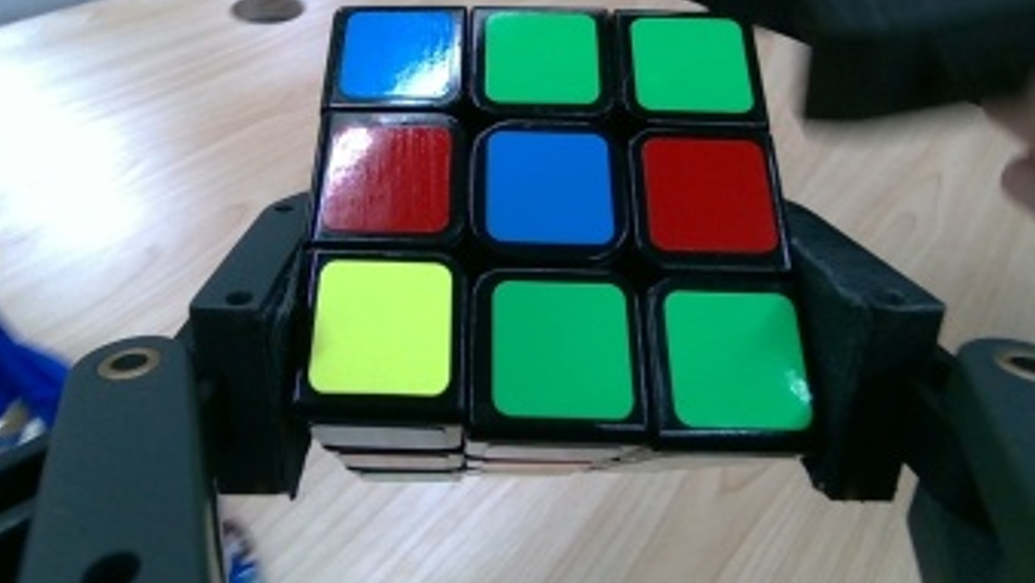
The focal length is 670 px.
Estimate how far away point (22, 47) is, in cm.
39.4
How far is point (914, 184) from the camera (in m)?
0.348
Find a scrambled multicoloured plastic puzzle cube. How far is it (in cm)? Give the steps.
Position in the image: (554, 322)
Edge pixels: (306, 242), (786, 242)
Size in pixels = 786 - 306 = 480 px
True size: about 5.9 cm
Distance = focal length * true size / size in pixels = 670 * 5.9 / 480 = 8.2 cm
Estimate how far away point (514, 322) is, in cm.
7.7
